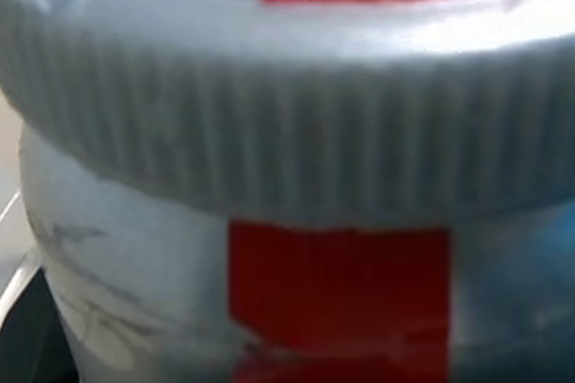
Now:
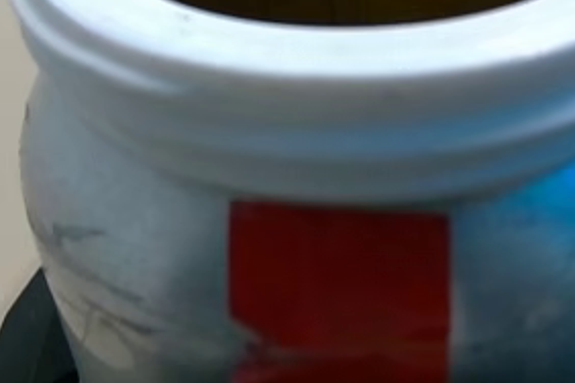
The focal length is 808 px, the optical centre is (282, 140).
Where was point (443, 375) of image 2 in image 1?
on the gripper
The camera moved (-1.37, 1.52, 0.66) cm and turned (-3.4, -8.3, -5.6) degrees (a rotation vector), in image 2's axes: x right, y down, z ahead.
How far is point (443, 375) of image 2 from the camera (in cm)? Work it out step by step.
Match in image 1: it moves with the camera, so can't triangulate
Depth by eye: about 6.0 cm
